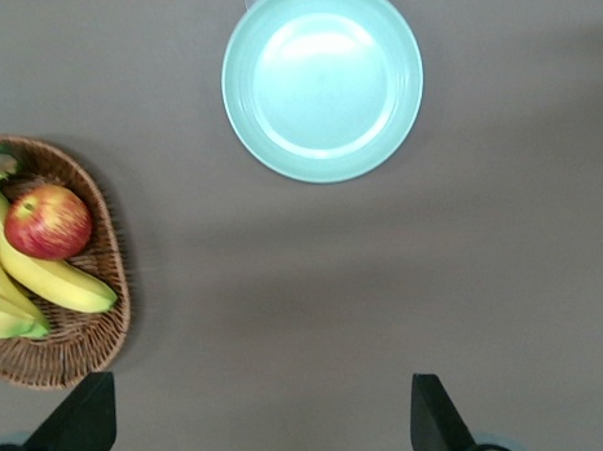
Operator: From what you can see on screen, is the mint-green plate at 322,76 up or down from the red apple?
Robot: up
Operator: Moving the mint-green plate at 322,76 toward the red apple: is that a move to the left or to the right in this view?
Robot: left
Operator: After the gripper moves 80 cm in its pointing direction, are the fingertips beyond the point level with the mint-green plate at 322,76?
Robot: yep
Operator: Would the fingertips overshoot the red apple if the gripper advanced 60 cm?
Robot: yep
